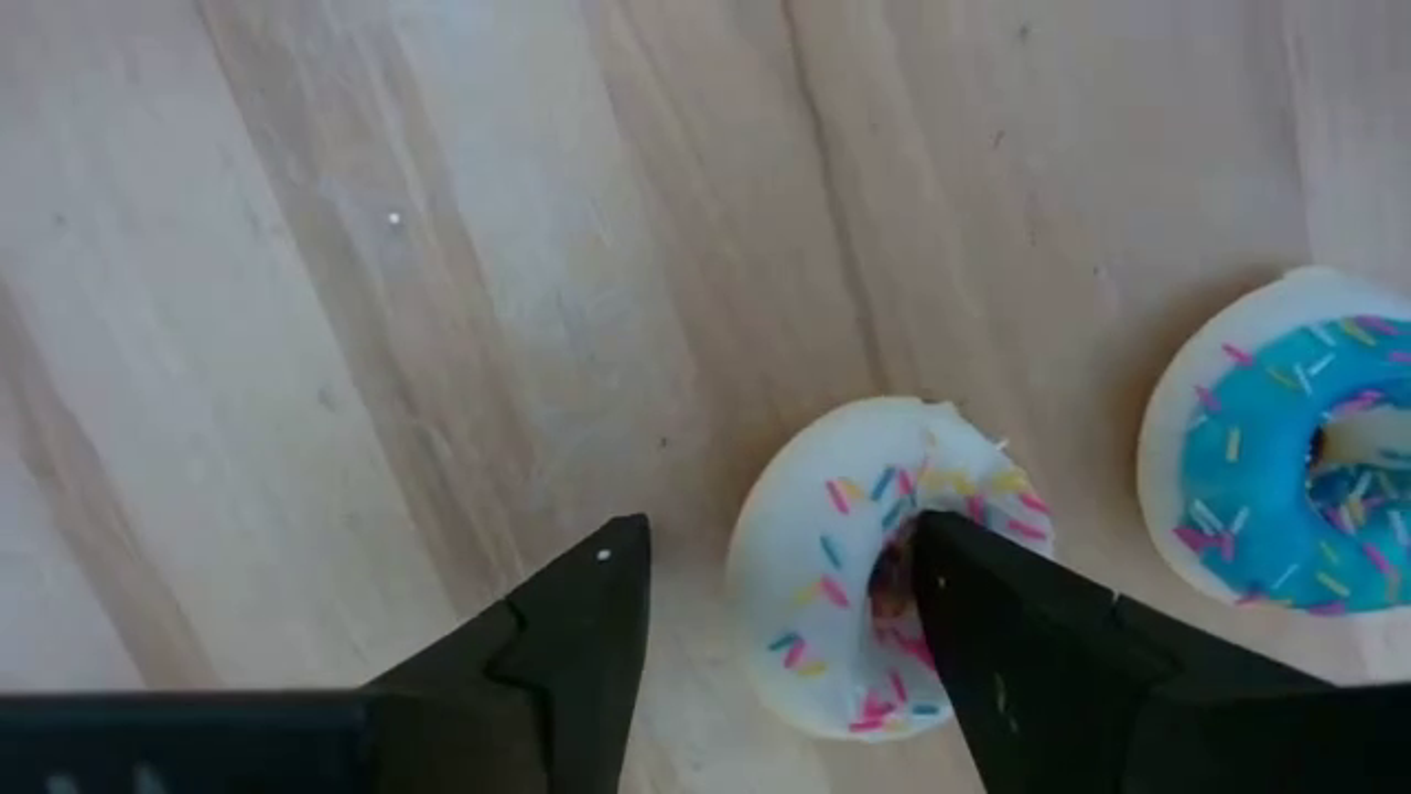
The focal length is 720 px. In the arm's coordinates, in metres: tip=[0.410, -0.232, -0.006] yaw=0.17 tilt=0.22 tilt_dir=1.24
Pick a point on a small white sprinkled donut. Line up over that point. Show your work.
Small white sprinkled donut: at (867, 578)
Where the gripper would land: (777, 528)
Error right in the picture ≈ 0.011 m
Error up in the picture ≈ -0.004 m
Picture right, in the arm's axes = (cos(yaw), sin(yaw)) = (cos(0.17), sin(0.17)) = (0.986, 0.169)
Picture up, in the arm's axes = (-sin(yaw), cos(yaw)) = (-0.169, 0.986)
Move = error right · picture right + error up · picture up = 0.011 · (0.986, 0.169) + (-0.004) · (-0.169, 0.986) = (0.012, -0.002) m
Target = tip + move = (0.410, -0.232) + (0.012, -0.002) = (0.422, -0.234) m
Distance to move = √(0.012² + (-0.002)²) = 0.012 m
Already lined up (within 0.02 m)? 0.012 < 0.02, so yes
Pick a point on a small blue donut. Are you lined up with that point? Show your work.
Small blue donut: at (1293, 459)
Where the gripper would land: (777, 528)
Error right in the picture ≈ 0.063 m
Error up in the picture ≈ 0.014 m
Picture right, in the arm's axes = (cos(yaw), sin(yaw)) = (cos(0.17), sin(0.17)) = (0.986, 0.169)
Picture up, in the arm's axes = (-sin(yaw), cos(yaw)) = (-0.169, 0.986)
Move = error right · picture right + error up · picture up = 0.063 · (0.986, 0.169) + 0.014 · (-0.169, 0.986) = (0.060, 0.024) m
Target = tip + move = (0.410, -0.232) + (0.060, 0.024) = (0.470, -0.208) m
Distance to move = √(0.060² + 0.024²) = 0.065 m
Lined up (within 0.02 m)? 0.065 ≥ 0.02, so no
